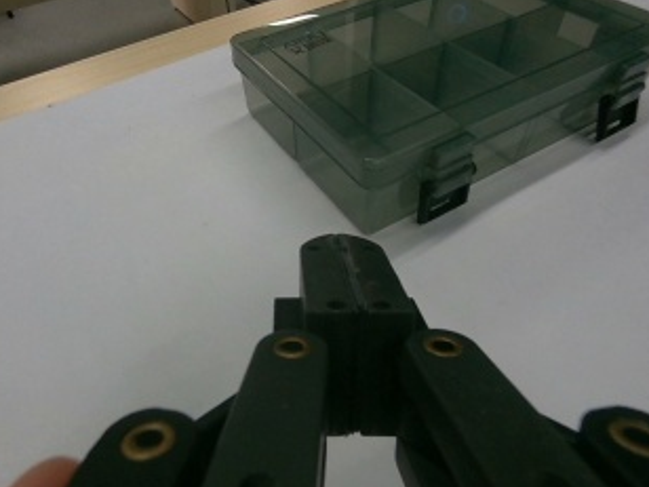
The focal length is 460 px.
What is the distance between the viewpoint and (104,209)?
23.0cm

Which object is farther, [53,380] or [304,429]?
[53,380]

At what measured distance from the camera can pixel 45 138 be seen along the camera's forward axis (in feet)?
0.90

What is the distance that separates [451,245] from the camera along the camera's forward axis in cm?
21.3

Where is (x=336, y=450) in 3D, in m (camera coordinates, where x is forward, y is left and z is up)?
(0.153, -0.004, -0.069)

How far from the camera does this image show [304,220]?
0.739 feet

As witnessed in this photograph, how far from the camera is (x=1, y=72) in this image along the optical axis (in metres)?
1.70

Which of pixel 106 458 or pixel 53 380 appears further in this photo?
pixel 53 380

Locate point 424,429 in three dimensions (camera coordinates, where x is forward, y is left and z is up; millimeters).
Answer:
(70, -15, -28)

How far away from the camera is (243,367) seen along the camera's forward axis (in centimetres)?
17.3

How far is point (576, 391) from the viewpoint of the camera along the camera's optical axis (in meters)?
0.17

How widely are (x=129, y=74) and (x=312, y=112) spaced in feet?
0.75

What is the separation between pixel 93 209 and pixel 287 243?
105 mm

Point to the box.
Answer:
[456,85]

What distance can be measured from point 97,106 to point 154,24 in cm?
197.0

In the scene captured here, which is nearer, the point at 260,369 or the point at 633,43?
the point at 260,369

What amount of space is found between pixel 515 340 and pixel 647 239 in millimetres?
90

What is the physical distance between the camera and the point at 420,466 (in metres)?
0.07
